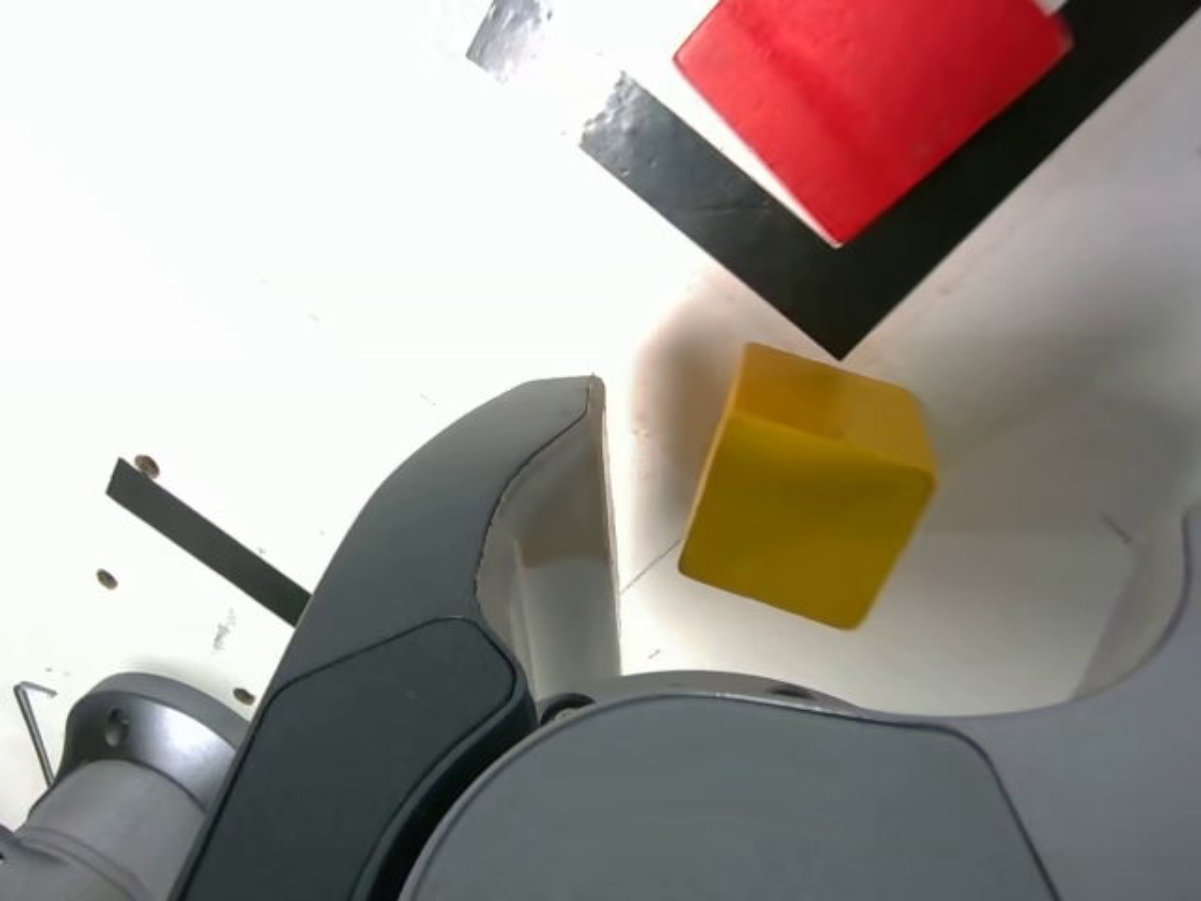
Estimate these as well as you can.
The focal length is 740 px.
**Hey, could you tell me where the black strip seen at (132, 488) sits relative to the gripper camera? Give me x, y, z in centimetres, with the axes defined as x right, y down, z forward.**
(-15.6, 1.3, 24.6)

